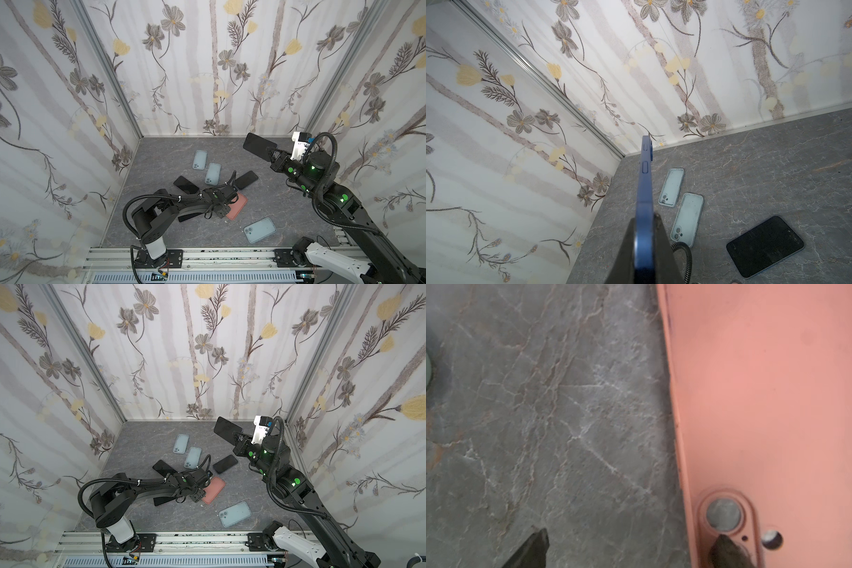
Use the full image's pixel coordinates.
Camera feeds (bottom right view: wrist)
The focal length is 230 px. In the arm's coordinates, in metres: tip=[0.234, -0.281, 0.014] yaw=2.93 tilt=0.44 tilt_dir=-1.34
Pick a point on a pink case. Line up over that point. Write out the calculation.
Pink case: at (782, 368)
Going straight down, the gripper lands at: (632, 531)
Offset right in the image ≈ 0.058 m
Offset up in the image ≈ 0.066 m
Image right, in the arm's axes = (cos(yaw), sin(yaw)) = (cos(2.93), sin(2.93)) = (-0.978, 0.210)
Image up, in the arm's axes = (-sin(yaw), cos(yaw)) = (-0.210, -0.978)
Move = offset right * image right + offset up * image up = 0.058 * (-0.978, 0.210) + 0.066 * (-0.210, -0.978) = (-0.071, -0.052) m
Target = tip + move = (0.234, -0.281) + (-0.071, -0.052) = (0.163, -0.333) m
Length of the move = sqrt((-0.071)^2 + (-0.052)^2) = 0.088 m
Lined up already (within 0.02 m)? 0.088 >= 0.02, so no
